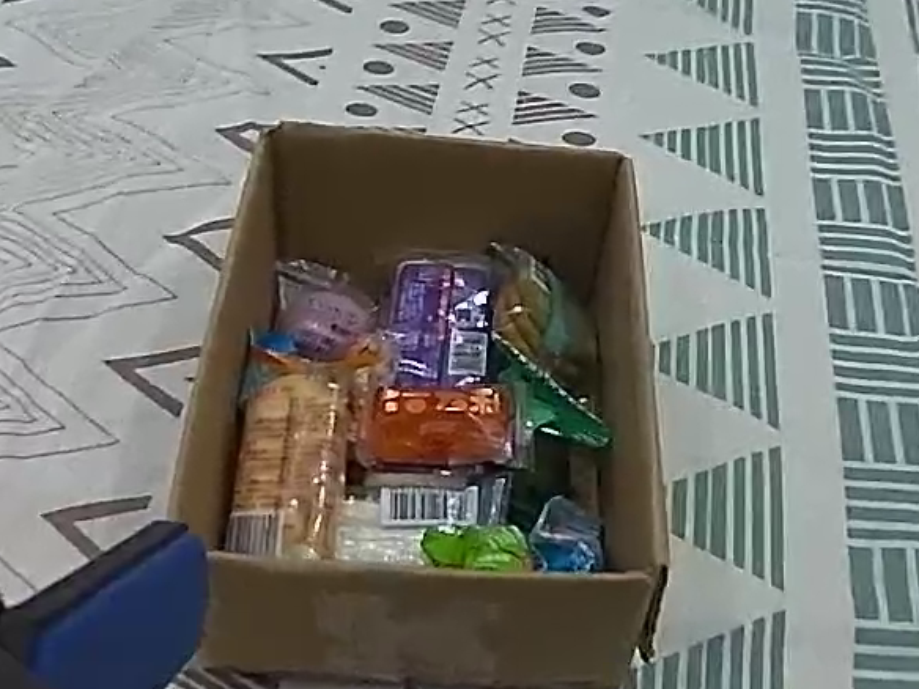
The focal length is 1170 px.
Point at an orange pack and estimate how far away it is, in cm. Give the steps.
Location: (439, 427)
Edge pixels: (359, 430), (511, 425)
Size in the image = √((511 - 359)² + (430 - 425)²) = 152 px
Physical size ≈ 5.5 cm
Depth = focal length × physical size / size in the image = 1170 × 5.5 / 152 = 42.3 cm
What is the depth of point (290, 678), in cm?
39.2
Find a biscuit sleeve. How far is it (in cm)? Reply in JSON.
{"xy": [285, 463], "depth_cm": 38.0}
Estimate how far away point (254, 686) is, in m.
0.39
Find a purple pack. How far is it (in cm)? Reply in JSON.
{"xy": [439, 321], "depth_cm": 46.7}
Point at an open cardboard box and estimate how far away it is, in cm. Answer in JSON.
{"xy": [431, 628], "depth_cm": 34.8}
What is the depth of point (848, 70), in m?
0.72
